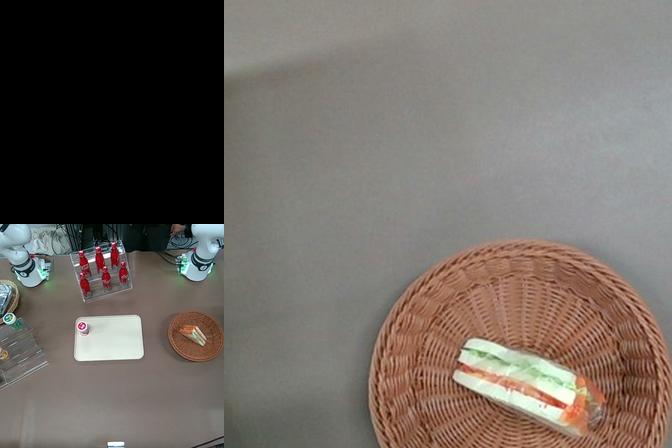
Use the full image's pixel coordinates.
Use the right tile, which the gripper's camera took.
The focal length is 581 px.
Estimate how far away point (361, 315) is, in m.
0.616
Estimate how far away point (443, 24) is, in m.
0.600
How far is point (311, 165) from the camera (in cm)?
61.1
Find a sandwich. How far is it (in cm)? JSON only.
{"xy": [524, 385], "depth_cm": 51.7}
